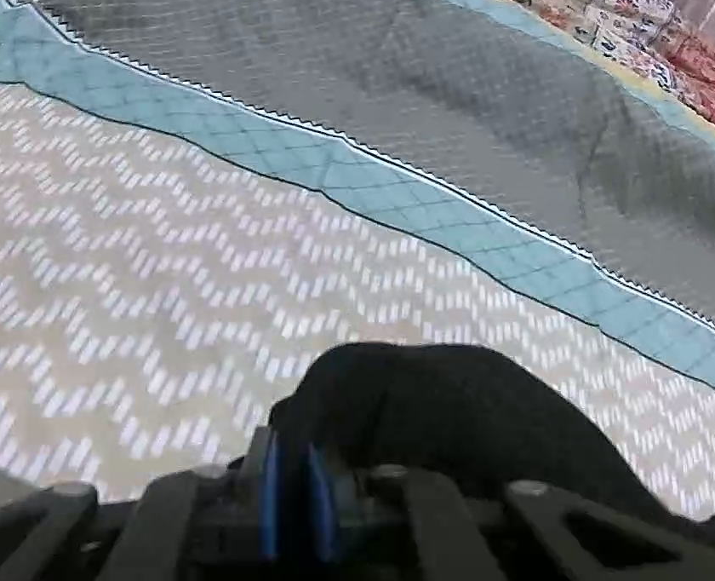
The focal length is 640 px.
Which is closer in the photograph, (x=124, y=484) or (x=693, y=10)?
(x=124, y=484)

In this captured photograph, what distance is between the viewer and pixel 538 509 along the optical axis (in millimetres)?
88

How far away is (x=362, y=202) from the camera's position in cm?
42.0

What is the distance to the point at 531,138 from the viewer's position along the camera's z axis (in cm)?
57.8

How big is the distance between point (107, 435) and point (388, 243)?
0.716 ft

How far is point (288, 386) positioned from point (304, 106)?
0.28 m

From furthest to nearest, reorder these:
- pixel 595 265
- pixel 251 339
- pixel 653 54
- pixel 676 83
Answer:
pixel 653 54, pixel 676 83, pixel 595 265, pixel 251 339

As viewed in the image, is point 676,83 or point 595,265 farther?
point 676,83

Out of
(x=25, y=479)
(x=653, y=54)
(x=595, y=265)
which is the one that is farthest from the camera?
(x=653, y=54)

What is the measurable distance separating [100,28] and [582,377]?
459 mm

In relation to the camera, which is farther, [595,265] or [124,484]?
[595,265]

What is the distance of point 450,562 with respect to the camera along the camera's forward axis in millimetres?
74

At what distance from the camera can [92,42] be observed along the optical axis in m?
0.46

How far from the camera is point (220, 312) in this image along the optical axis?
0.962ft

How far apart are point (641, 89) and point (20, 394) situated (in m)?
0.64

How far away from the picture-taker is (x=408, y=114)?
54.3cm

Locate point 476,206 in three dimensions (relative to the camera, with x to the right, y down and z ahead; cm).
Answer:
(9.1, -6.3, 47.7)

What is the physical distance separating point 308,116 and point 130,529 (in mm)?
437

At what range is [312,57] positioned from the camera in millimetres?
547

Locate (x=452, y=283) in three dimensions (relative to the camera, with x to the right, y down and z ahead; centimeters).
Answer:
(5.8, -0.4, 38.7)

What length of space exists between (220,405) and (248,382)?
0.059 ft

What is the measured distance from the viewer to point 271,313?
306 millimetres

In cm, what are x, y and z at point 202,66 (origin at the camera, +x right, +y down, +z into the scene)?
(-12.5, -18.4, 48.8)
